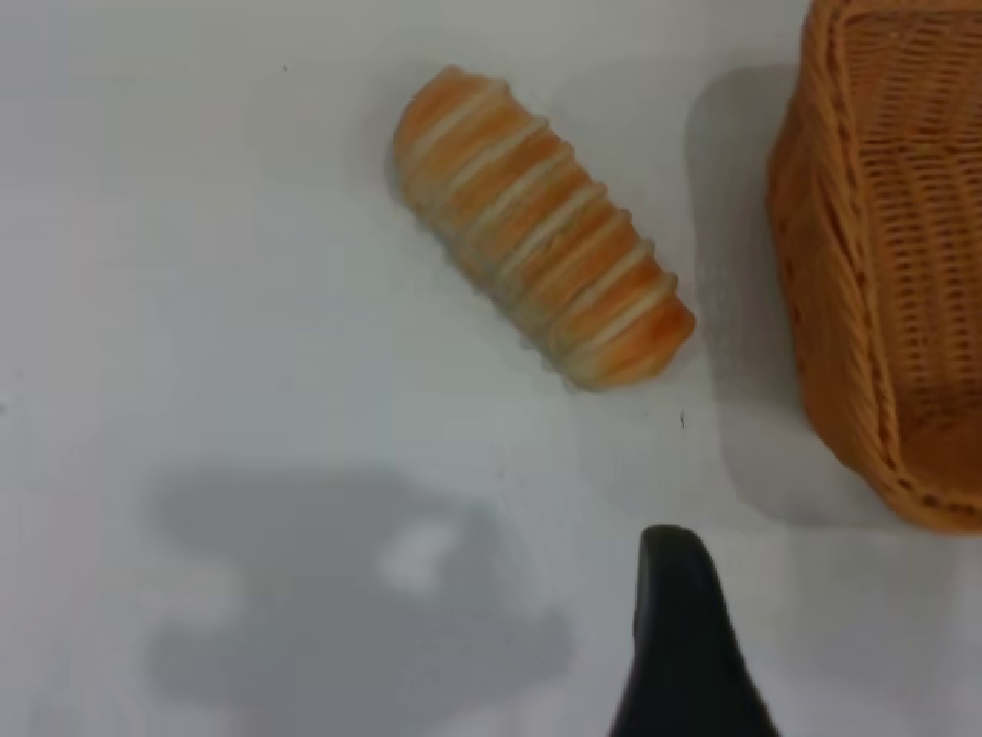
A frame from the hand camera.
Does the bread measure wider than 4in across?
A: No
B: Yes
A
How far does the bread lie from the point of view of this shot?
A: 14in
B: 6in
A
wondering how long the bread is
A: 6in
B: 4in
C: 9in
D: 13in
A
